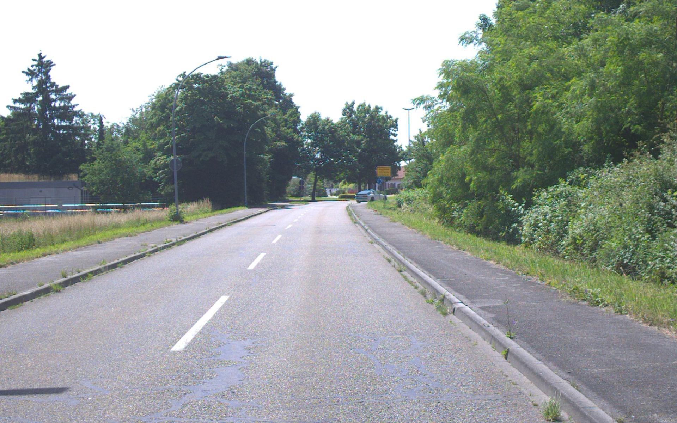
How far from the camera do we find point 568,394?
8.44 m

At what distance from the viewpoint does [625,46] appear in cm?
3157

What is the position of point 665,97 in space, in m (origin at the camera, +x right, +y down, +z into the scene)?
(8.55, -2.83, 31.42)

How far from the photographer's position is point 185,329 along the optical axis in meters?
13.0

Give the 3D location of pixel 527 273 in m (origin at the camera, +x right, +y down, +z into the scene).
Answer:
(3.05, 1.05, 19.28)

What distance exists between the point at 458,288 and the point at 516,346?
250 inches

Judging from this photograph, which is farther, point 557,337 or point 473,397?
point 557,337

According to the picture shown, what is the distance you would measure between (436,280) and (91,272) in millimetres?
7063

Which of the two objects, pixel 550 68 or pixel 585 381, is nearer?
pixel 585 381

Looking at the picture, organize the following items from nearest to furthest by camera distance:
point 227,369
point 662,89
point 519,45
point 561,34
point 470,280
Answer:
1. point 227,369
2. point 470,280
3. point 662,89
4. point 519,45
5. point 561,34

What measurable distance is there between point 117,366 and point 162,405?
2.01 meters

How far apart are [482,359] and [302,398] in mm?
2557

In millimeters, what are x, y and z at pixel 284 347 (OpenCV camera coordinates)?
(-509, 1355, 11749)

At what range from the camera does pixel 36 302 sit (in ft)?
57.3

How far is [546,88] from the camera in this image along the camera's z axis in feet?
115

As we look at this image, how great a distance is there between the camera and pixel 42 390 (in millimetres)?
9244

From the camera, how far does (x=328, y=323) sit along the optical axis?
13.8 metres

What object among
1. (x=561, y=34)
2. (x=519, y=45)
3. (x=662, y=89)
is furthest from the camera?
(x=561, y=34)

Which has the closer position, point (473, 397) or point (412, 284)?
point (473, 397)

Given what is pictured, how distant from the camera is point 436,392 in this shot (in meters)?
9.16

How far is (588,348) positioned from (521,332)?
1.17 meters

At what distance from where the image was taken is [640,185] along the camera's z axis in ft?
90.9

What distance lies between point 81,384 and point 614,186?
2102cm
